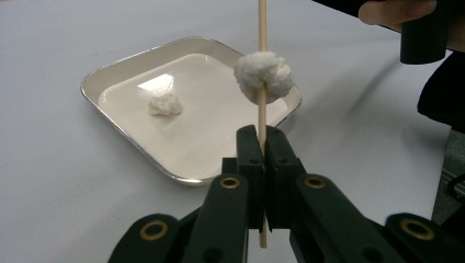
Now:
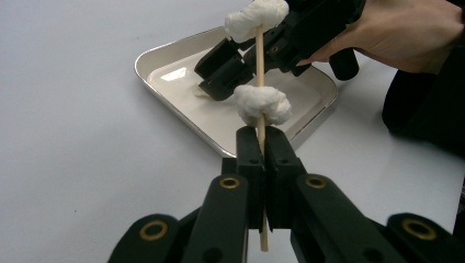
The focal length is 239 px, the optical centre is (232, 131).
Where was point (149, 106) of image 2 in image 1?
[98, 131]
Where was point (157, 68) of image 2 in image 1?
[109, 86]
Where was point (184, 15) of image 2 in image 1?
[146, 28]
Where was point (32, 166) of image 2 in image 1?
out of view
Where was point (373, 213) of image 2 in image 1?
hidden
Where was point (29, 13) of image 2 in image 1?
out of view
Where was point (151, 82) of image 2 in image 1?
[102, 103]
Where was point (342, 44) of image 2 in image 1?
moved
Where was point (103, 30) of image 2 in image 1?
[54, 49]
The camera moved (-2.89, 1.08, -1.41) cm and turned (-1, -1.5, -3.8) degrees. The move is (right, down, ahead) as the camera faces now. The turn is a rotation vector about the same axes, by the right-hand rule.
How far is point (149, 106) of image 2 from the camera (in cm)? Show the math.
In image 1: (98, 131)
Lens distortion: small
Corrected for the turn = (98, 131) rotated by (1, 1.5, 3.8) degrees = (106, 118)
Parallax in x = 106 - 149 = -43 px
Pixels from centre = 106 - 232 = -126 px
Depth = (focal length * move right - pixels from centre * move ahead) / parallax = (239 * (-2.89) - (-126) * (-1.41)) / (-43) = (-690.71 - 177.66) / (-43) = -868.37 / (-43) = 20.2 cm
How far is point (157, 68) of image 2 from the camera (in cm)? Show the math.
In image 1: (109, 86)
Lens distortion: small
Corrected for the turn = (109, 86) rotated by (1, 1.5, 3.8) degrees = (120, 74)
Parallax in x = 120 - 157 = -37 px
Pixels from centre = 120 - 232 = -112 px
Depth = (focal length * move right - pixels from centre * move ahead) / parallax = (239 * (-2.89) - (-112) * (-1.41)) / (-37) = (-690.71 - 157.92) / (-37) = -848.63 / (-37) = 22.9 cm
